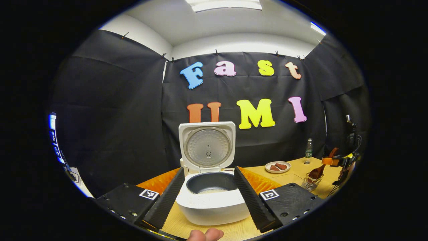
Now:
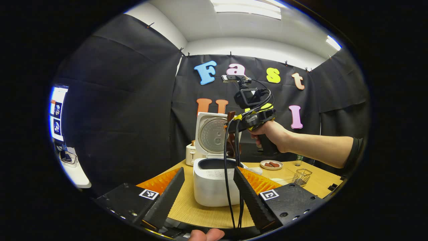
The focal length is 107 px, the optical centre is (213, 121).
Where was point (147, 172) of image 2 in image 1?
hidden
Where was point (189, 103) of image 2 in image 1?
[180, 111]
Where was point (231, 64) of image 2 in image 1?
[218, 62]
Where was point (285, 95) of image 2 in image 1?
[282, 88]
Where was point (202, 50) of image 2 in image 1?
[187, 52]
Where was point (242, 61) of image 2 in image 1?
[229, 58]
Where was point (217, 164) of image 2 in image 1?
[211, 178]
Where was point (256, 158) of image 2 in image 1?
[260, 161]
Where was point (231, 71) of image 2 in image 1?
[220, 70]
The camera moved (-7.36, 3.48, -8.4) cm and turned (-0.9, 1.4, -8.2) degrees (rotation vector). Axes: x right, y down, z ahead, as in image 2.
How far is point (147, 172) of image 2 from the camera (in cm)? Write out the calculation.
Same point in image 1: hidden, so can't triangulate
Depth by eye ≈ 71.5 cm
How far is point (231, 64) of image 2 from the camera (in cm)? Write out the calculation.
Same point in image 1: (218, 62)
Lens distortion: too large to triangulate
Depth by eye ≈ 103.9 cm
